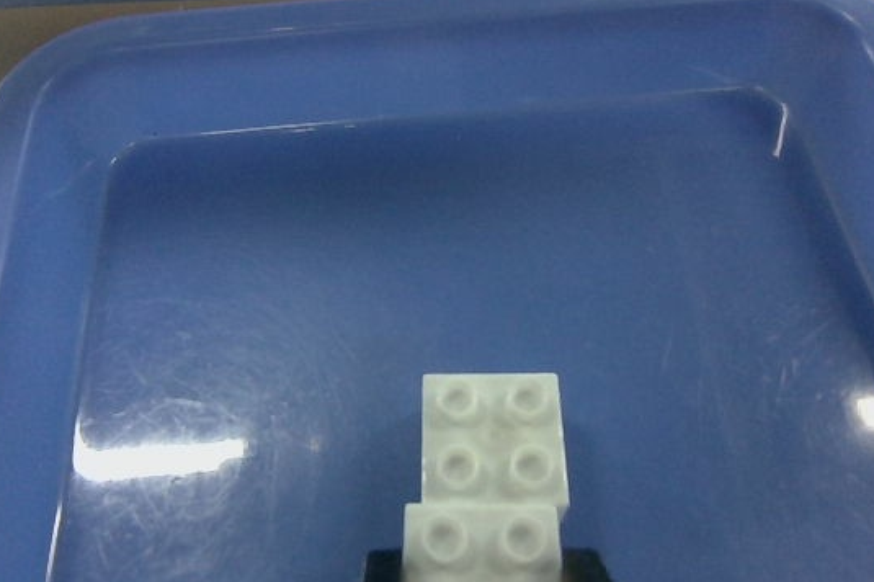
From the viewpoint of the camera, is the blue tray at pixel (654, 188) to the right or left of the block at pixel (494, 438)? right
On screen, must the blue tray at pixel (654, 188) move down or up to reach the block at pixel (494, 438)? down
Is the block at pixel (494, 438) narrow enough relative to a 10 mm gripper opening? (Y/N) N
